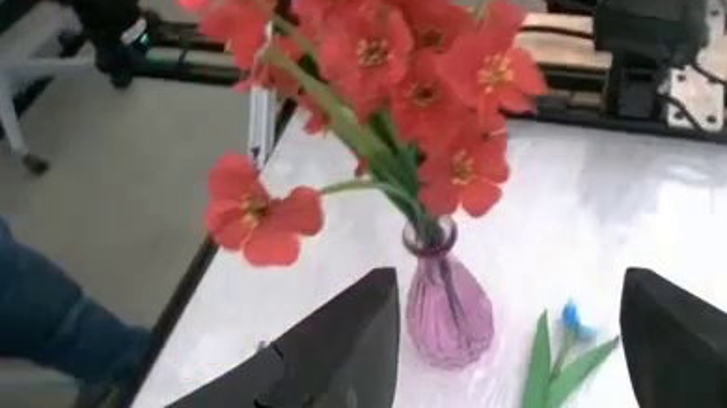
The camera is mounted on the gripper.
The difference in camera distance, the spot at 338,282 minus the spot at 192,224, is -120 centimetres.
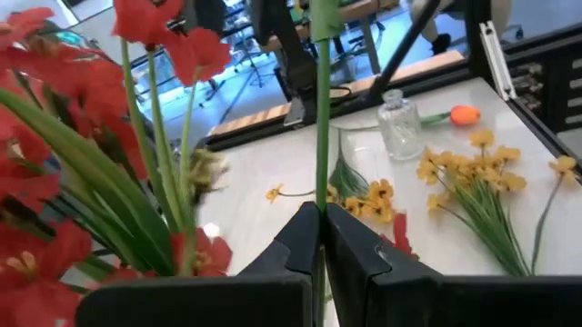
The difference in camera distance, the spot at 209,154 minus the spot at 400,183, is 38 centimetres.
